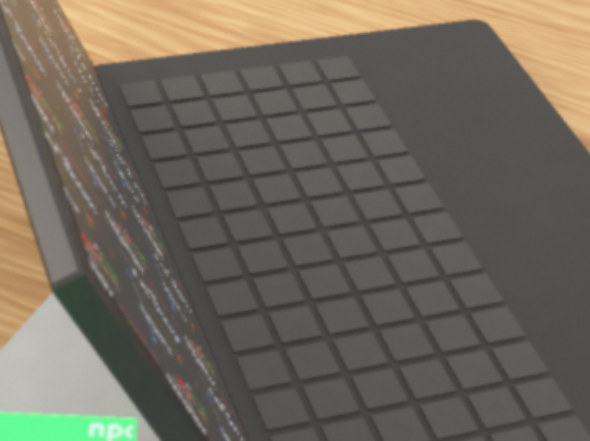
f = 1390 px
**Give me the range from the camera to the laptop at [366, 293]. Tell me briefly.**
The laptop at [366, 293] sits 21.3 inches from the camera.

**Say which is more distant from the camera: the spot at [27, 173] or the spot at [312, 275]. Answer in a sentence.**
From the camera's viewpoint, the farther of the spot at [27, 173] and the spot at [312, 275] is the spot at [312, 275].

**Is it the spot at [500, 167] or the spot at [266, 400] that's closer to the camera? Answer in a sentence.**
From the camera's viewpoint, the closer of the spot at [500, 167] and the spot at [266, 400] is the spot at [266, 400].

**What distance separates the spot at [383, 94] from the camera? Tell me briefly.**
The spot at [383, 94] is at a depth of 25.2 inches.

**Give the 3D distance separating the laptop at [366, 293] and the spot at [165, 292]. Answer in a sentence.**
The actual distance between the laptop at [366, 293] and the spot at [165, 292] is close to 4.8 inches.

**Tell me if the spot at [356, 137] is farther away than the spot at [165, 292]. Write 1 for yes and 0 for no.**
1

